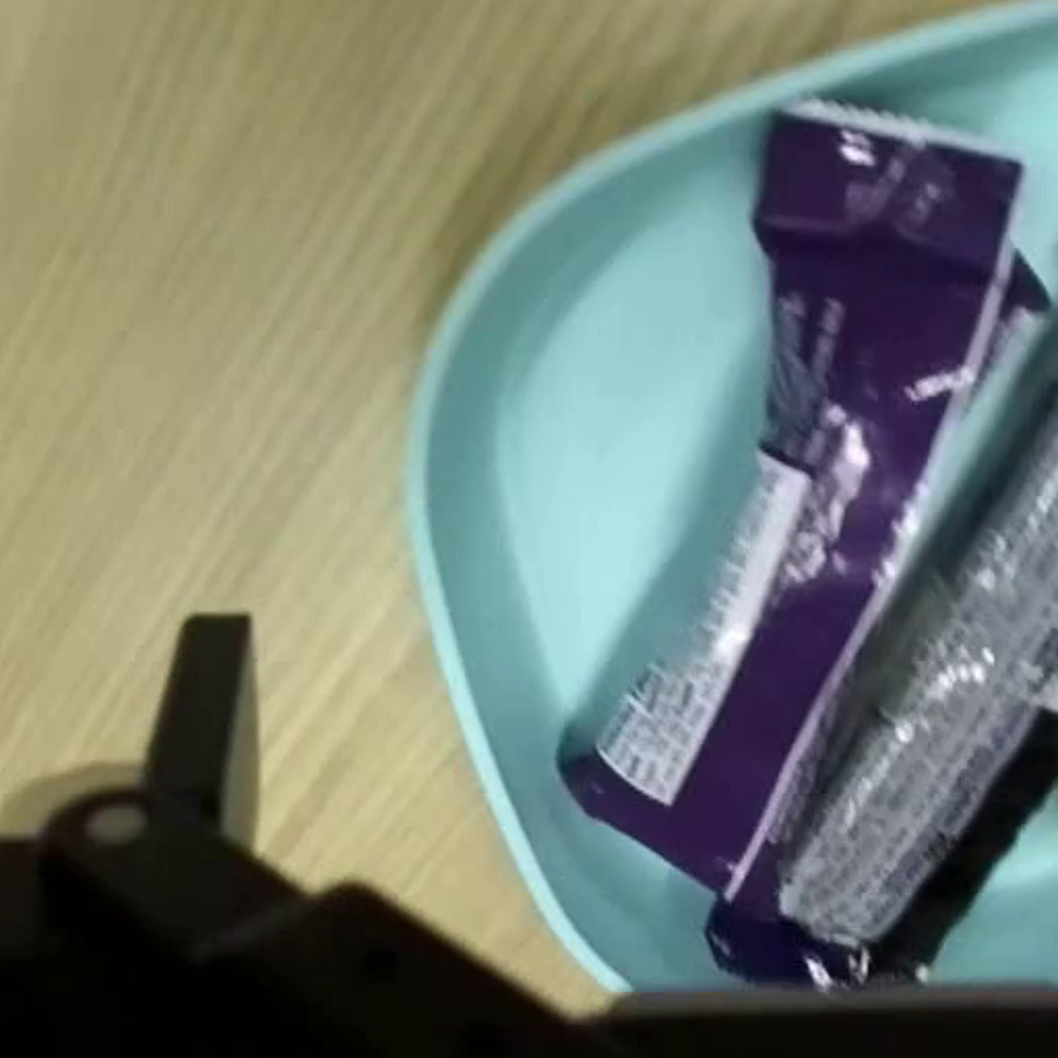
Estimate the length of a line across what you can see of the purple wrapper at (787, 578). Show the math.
Physical span ≈ 13.8 cm
Endpoints: (690, 875), (935, 133)
Span in the image = √((935 − 690)² + (875 − 133)²) = 781 px
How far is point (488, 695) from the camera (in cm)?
27.5
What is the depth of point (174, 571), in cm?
29.8
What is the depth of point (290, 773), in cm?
31.3
